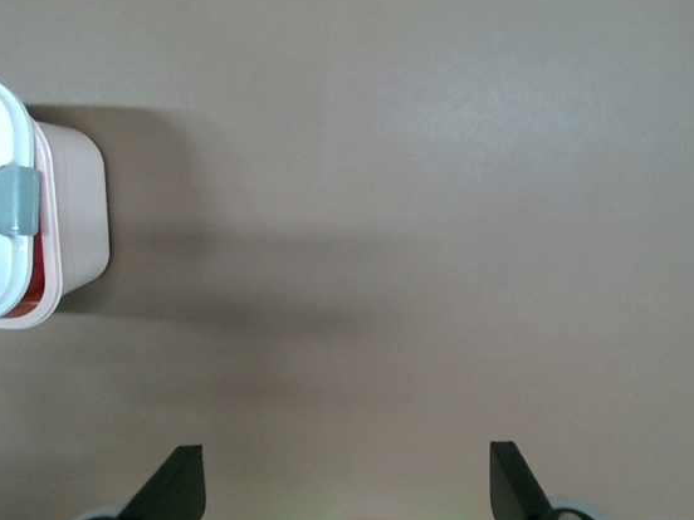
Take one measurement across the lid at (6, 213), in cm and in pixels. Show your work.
Actual size ≈ 21.8 cm
Opposite edges: (6, 89), (6, 312)
Size in pixels = 312 - 89 = 223 px
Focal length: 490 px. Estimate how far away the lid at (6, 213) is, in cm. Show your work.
Distance = focal length × actual size / size in pixels = 490 × 21.8 / 223 = 47.9 cm
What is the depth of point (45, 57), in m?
0.591
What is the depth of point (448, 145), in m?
0.582
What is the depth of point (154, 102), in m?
0.594
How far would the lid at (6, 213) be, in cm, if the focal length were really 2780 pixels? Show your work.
Distance = focal length × actual size / size in pixels = 2780 × 21.8 / 223 = 271.8 cm
